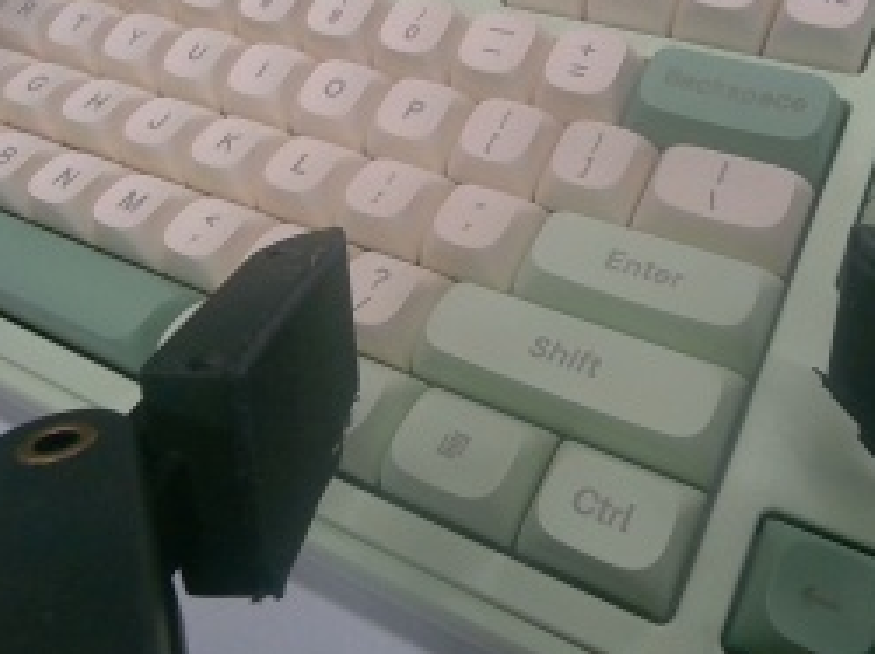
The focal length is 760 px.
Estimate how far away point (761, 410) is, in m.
0.113
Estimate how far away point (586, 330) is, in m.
0.118
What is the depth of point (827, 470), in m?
0.107
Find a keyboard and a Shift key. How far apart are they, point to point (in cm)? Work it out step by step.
Keyboard: at (596, 120), depth ≈ 14.2 cm
Shift key: at (610, 389), depth ≈ 11.1 cm
Difference across the image ≈ 4.6 cm
Depth difference = 14.2 - 11.1 = 3.1 cm
Distance = √(difference across the image² + depth difference²) = √(4.6² + 3.1²) = 5.5 cm
